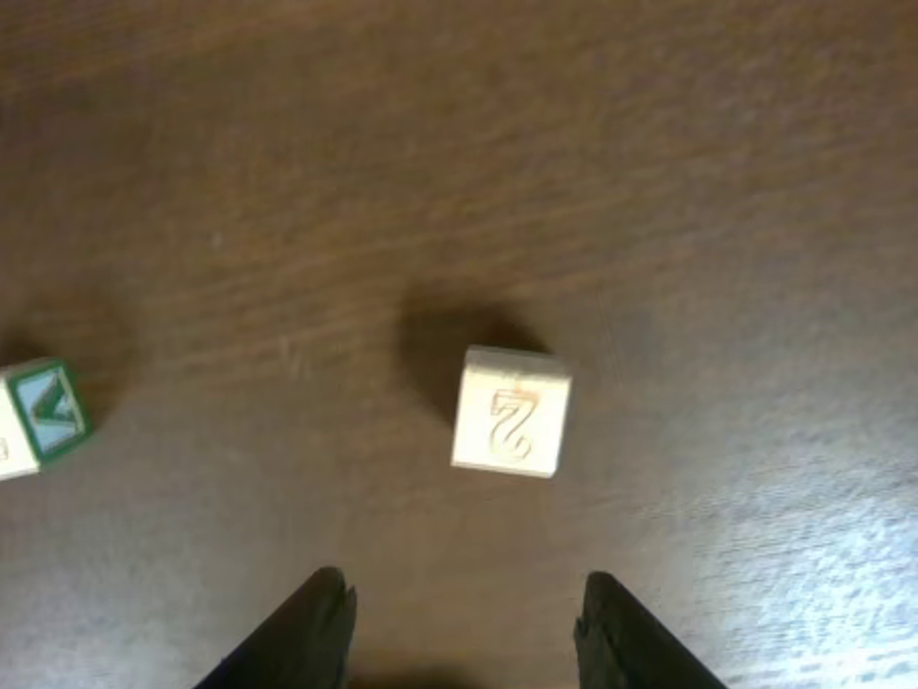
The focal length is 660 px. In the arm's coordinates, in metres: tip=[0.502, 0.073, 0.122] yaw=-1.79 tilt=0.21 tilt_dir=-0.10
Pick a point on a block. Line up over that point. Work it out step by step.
Block: at (513, 398)
Going straight down, the gripper lands at: (471, 413)
Offset right in the picture ≈ 0.012 m
Offset up in the picture ≈ 0.005 m
Picture right, in the arm's axes = (cos(yaw), sin(yaw)) = (cos(-1.79), sin(-1.79)) = (-0.217, -0.976)
Picture up, in the arm's axes = (-sin(yaw), cos(yaw)) = (0.976, -0.217)
Move = offset right × picture right + offset up × picture up = 0.012 × (-0.217, -0.976) + 0.005 × (0.976, -0.217) = (0.002, -0.013) m
Target = tip + move = (0.502, 0.073) + (0.002, -0.013) = (0.504, 0.060) m
Distance to move = √(0.002² + (-0.013)²) = 0.013 m
Lined up before moving (within 0.02 m)? 0.013 < 0.02, so yes
